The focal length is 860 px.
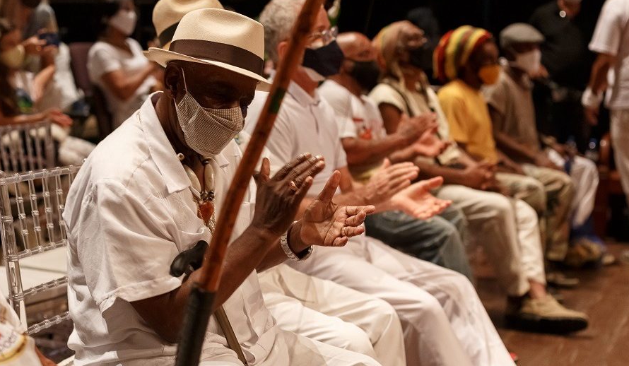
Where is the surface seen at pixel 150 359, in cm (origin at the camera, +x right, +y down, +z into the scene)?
(-35, 37, 181)

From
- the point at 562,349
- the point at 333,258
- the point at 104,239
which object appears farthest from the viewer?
the point at 562,349

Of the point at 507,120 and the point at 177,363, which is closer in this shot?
the point at 177,363

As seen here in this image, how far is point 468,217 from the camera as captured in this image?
4.22 meters

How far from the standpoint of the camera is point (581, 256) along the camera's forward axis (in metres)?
5.39

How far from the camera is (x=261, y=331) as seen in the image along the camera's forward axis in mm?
2082

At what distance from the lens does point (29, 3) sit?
4929 mm

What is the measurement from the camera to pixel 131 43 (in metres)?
5.74

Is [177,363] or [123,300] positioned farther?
[123,300]

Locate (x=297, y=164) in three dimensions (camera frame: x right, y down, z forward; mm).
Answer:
(-32, -34, 1643)

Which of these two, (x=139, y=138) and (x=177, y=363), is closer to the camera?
(x=177, y=363)

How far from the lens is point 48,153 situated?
3828 mm

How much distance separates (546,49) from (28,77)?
12.8 feet

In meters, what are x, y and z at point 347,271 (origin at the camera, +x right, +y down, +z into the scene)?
(0.11, 0.30, 2.91)

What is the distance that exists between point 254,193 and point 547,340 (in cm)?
229

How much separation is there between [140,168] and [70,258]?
28 centimetres

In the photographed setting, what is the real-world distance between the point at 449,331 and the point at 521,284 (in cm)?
152

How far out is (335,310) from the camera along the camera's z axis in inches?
102

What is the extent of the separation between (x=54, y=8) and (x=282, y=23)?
4600 mm

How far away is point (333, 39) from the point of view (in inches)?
129

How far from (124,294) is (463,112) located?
3142mm

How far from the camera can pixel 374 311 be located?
2596 mm

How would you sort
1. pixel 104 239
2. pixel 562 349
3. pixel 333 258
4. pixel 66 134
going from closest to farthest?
pixel 104 239
pixel 333 258
pixel 562 349
pixel 66 134
